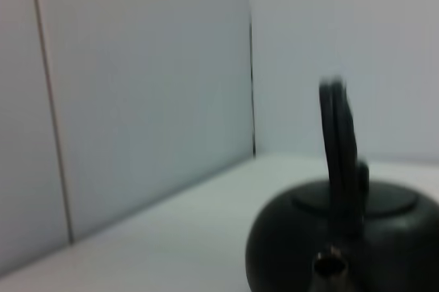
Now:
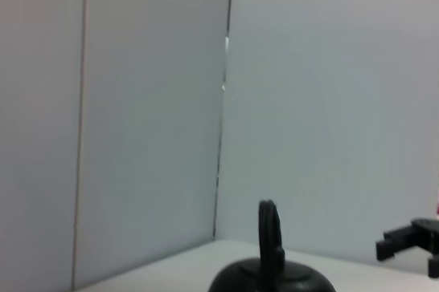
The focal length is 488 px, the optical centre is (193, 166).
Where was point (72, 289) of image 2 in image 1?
[71, 241]
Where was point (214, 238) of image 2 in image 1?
[254, 154]
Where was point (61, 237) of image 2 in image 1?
[39, 177]
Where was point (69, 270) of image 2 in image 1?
[60, 219]
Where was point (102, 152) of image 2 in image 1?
[81, 52]
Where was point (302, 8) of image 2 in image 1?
out of view
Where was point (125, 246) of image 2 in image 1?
[137, 178]
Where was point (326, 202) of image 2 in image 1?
[399, 91]
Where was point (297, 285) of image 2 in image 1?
[396, 223]
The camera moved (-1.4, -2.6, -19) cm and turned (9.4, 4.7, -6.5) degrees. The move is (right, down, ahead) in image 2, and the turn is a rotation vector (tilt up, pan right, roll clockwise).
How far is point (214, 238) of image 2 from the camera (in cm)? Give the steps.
Same point in image 1: (254, 154)
Lens distortion: small
Without the rotation = (254, 154) rotated by (-9.4, -4.7, 6.5) degrees = (210, 239)
Shift in x = 210 - 214 = -4 px, too small to triangulate
Depth: about 99.3 cm
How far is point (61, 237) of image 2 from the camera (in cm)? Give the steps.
Same point in image 1: (39, 177)
Lens distortion: small
Without the rotation = (39, 177) rotated by (-9.4, -4.7, 6.5) degrees = (-14, 239)
Shift in x = -14 - 61 = -75 px
Pixels from centre = -14 - 193 = -207 px
Depth = (focal length * move right - pixels from centre * move ahead) / shift = (488 * (-1.4) - (-207) * (-19)) / (-75) = (-683.2 - 3933) / (-75) = -4616.2 / (-75) = 61.5 cm
